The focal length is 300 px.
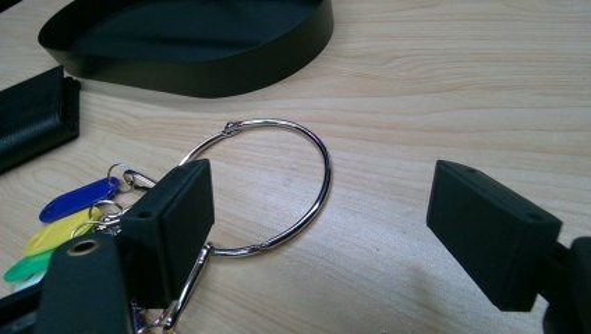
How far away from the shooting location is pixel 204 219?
9.6cm

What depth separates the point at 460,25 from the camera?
0.208 metres

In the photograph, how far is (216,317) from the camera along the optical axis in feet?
0.400

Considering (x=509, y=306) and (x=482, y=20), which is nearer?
(x=509, y=306)

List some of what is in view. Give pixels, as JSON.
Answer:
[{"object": "big steel key ring", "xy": [279, 188]}]

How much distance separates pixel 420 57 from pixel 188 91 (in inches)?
6.27

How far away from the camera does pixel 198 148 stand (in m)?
0.182

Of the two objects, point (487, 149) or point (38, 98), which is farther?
point (38, 98)

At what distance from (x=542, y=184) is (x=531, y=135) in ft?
0.092

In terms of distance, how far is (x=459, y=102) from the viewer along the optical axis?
166 mm

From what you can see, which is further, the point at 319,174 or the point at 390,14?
the point at 390,14

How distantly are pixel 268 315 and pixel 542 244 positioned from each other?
0.094m

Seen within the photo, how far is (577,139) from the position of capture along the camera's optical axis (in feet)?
0.453

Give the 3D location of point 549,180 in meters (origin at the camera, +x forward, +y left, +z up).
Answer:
(0.129, -0.110, -0.006)

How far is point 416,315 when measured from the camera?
0.356 ft

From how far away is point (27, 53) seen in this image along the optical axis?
1.100ft

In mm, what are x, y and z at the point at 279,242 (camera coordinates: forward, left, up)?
(134, 7, -34)
